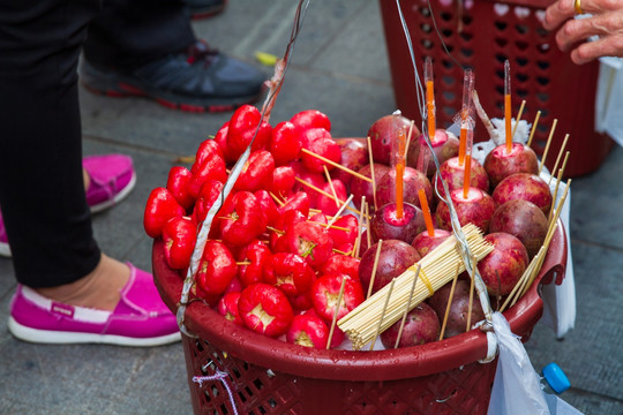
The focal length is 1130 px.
**For a 0.07 ft opening, is the orange plastic straw at (465, 112) narrow enough? Reply YES or NO.**
YES

**How far is the bamboo skewer at (428, 274) from me, looking through this camera? No need to be exact. Use a full sentence.**
Relative to the camera, the bamboo skewer at (428, 274) sits at a depth of 4 ft.

**Tell me how far into the scene the pink slip-on shoe at (96, 323) sits, measured from the camera. No need to be exact. Use a full sentence.**
The pink slip-on shoe at (96, 323) is at a depth of 6 ft.

